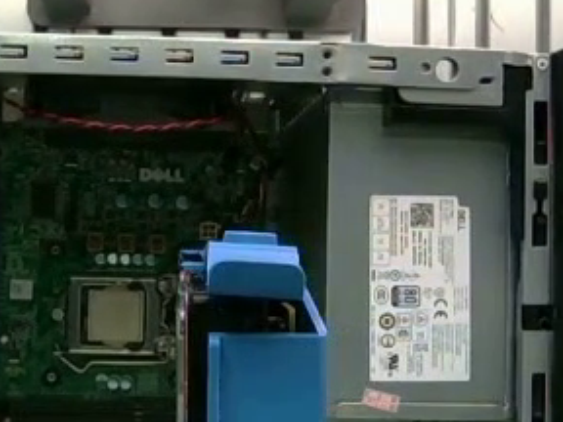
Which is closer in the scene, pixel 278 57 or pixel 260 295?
pixel 260 295

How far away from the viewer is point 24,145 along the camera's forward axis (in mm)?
444

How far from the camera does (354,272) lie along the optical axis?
0.328 metres

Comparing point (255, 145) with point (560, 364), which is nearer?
point (560, 364)

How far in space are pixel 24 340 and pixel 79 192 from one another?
93mm

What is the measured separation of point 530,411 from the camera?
326 mm

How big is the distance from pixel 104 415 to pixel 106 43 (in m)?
0.236

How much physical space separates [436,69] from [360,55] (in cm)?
3.2

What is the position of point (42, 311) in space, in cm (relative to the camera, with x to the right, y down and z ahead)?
(-14.1, 5.9, 44.3)

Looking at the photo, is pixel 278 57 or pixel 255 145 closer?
pixel 278 57

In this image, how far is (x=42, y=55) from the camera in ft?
0.971

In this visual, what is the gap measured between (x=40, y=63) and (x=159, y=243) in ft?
0.565

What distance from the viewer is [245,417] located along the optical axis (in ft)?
0.420

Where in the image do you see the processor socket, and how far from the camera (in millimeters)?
(106,311), 444 millimeters

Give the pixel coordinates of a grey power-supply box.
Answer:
(419, 290)

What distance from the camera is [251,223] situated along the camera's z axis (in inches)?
18.18

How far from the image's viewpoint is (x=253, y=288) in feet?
0.432

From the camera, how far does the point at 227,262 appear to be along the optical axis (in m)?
0.131

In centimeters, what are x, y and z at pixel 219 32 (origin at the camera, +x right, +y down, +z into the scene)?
(-3.9, -11.1, 47.9)

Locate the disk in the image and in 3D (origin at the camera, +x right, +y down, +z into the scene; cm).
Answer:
(262, 378), at (-0.3, 2.8, 12.9)
